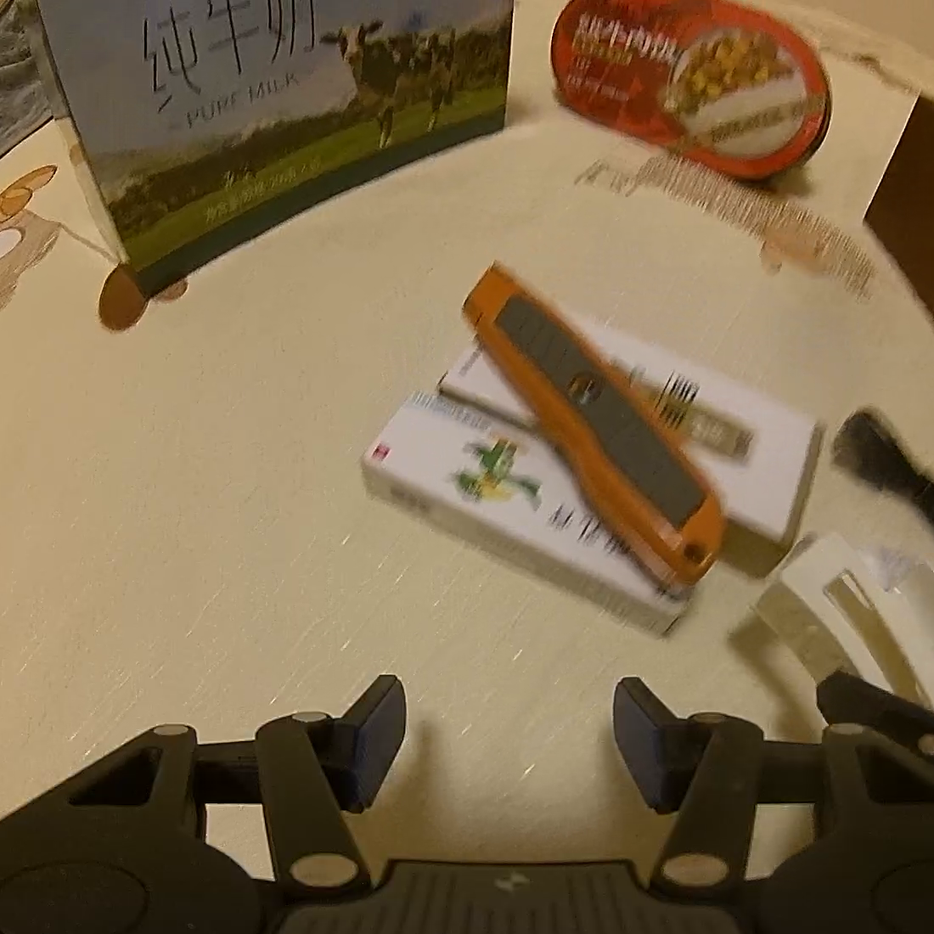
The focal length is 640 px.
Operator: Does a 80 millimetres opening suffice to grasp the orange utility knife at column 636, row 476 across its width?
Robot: yes
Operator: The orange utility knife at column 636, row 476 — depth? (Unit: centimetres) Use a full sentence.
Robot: Along the camera's viewing axis, the orange utility knife at column 636, row 476 is 19.8 centimetres out.
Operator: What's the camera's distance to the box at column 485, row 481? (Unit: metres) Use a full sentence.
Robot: The box at column 485, row 481 has a depth from the camera of 0.225 metres.
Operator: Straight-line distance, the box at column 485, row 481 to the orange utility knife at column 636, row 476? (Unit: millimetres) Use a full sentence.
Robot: The actual distance between the box at column 485, row 481 and the orange utility knife at column 636, row 476 is close to 56 millimetres.
